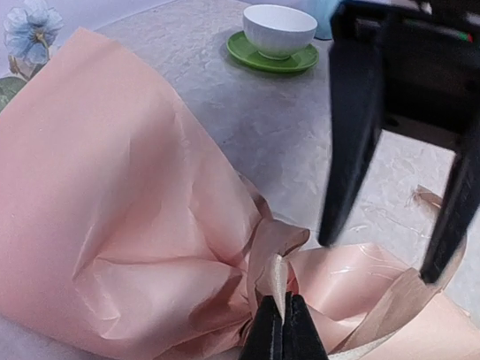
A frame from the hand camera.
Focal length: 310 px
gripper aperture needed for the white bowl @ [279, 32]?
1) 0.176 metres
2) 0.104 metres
2)

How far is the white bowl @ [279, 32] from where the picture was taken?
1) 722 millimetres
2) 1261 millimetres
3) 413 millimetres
3)

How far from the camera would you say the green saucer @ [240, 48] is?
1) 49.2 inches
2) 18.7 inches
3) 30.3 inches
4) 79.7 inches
2)

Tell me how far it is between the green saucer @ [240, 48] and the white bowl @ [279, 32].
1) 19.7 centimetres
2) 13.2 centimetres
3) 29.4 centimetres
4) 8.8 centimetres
4)

